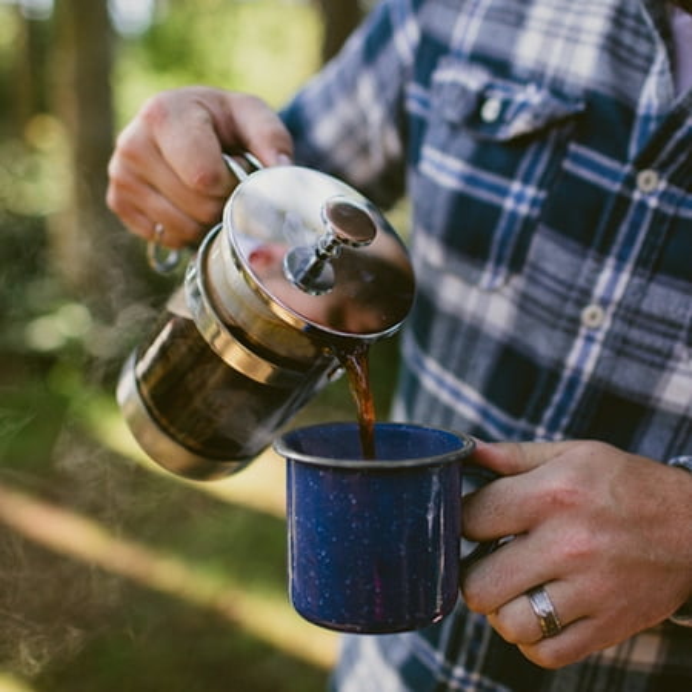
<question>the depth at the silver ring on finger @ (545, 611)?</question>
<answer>64.8 centimetres</answer>
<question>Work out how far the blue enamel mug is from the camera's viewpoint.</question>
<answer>63.0 centimetres</answer>
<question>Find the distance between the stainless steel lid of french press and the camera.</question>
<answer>65.4 centimetres</answer>
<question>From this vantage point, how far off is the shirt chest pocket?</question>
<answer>86.0 centimetres</answer>
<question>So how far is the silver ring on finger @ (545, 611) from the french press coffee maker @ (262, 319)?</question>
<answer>18.8 centimetres</answer>
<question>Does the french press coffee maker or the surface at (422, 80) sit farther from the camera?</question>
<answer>the surface at (422, 80)</answer>
